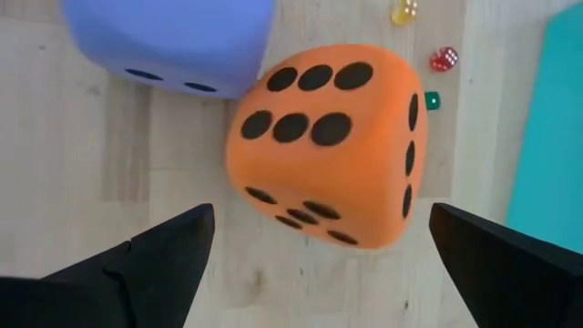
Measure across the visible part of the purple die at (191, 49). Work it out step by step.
Real span ≈ 7.2 cm
Edge pixels: (80, 49), (264, 49)
Span in the image = 264 − 80 = 184 px
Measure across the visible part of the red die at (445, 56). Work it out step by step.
Real span ≈ 2.2 cm
Edge pixels: (433, 69), (453, 49)
Span in the image = √((453 − 433)² + (69 − 49)²) = 28 px
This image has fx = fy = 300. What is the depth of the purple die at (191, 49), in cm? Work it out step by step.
Distance from the camera = focal length × real span ÷ span in the image = 300 × 7.2 ÷ 184 = 11.7 cm
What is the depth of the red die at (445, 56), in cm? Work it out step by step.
Distance from the camera = focal length × real span ÷ span in the image = 300 × 2.2 ÷ 28 = 23.6 cm
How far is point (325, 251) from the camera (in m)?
0.226
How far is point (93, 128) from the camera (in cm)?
17.5
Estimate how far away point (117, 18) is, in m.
0.105
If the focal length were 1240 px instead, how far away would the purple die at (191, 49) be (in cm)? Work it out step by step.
Distance from the camera = focal length × real span ÷ span in the image = 1240 × 7.2 ÷ 184 = 48.5 cm
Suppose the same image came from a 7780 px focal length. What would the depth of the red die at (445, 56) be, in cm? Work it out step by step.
Distance from the camera = focal length × real span ÷ span in the image = 7780 × 2.2 ÷ 28 = 611.3 cm
